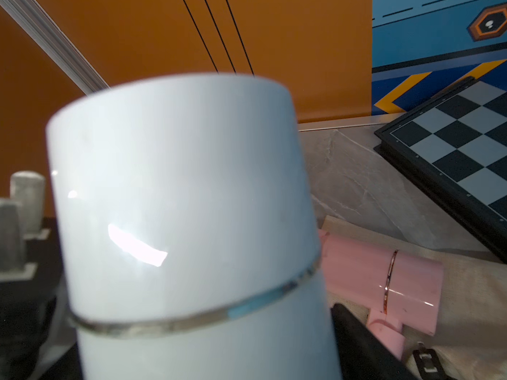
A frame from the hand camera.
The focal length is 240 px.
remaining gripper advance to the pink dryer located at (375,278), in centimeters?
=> ~12.0 cm
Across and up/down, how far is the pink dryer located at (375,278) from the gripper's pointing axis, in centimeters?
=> Right 15.2 cm and down 10.9 cm
